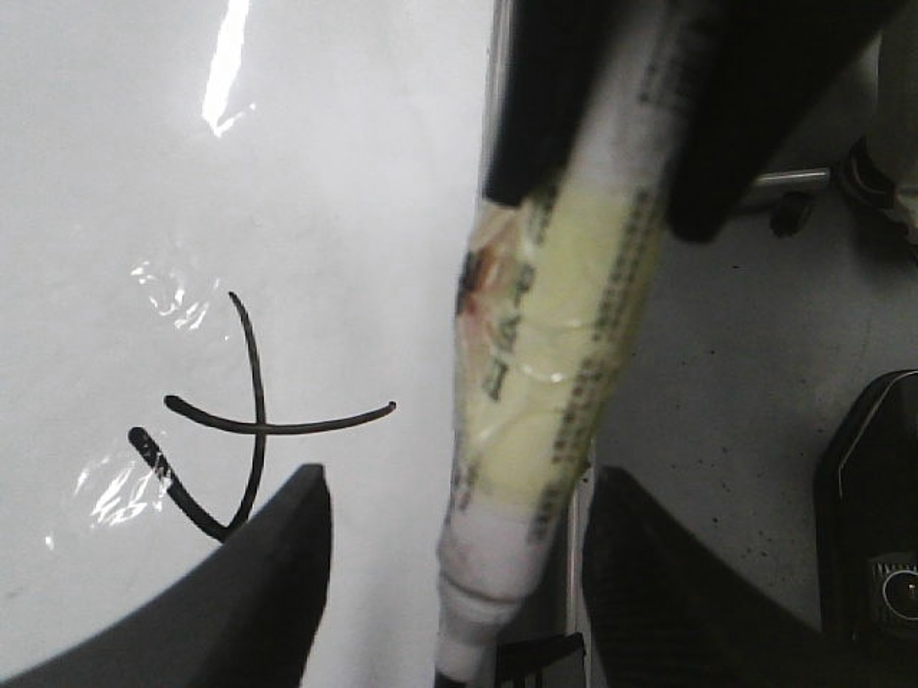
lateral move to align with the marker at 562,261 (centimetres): 1.2 to the right
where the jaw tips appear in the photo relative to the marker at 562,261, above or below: below
